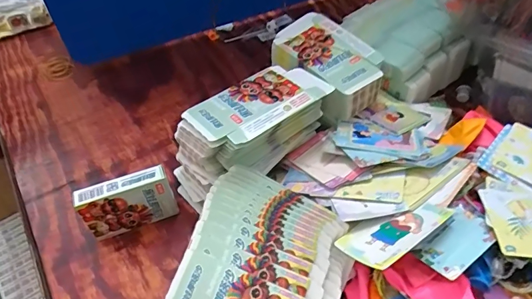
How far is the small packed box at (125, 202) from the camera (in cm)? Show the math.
Endpoints: (81, 217), (171, 187)
Physical size: about 10.2 cm
Size in the image = sqrt((171 - 81)^2 + (217 - 187)^2) = 95 px
Focal length: about 400 px
Depth = focal length * physical size / size in the image = 400 * 10.2 / 95 = 42.9 cm
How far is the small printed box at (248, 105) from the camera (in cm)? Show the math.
Endpoints: (200, 134), (313, 75)
Physical size: about 13.6 cm
Size in the image = sqrt((313 - 200)^2 + (134 - 75)^2) = 127 px
Depth = focal length * physical size / size in the image = 400 * 13.6 / 127 = 42.8 cm
